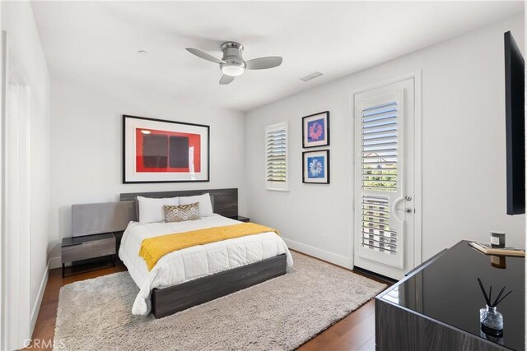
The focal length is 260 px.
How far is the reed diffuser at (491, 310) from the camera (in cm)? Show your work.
Endpoints: (478, 277), (500, 337)
Real size ≈ 19.8 cm
Size in the image = √((500 - 478)² + (337 - 277)²) = 64 px
Depth = focal length × real size / size in the image = 260 × 19.8 / 64 = 80.4 cm
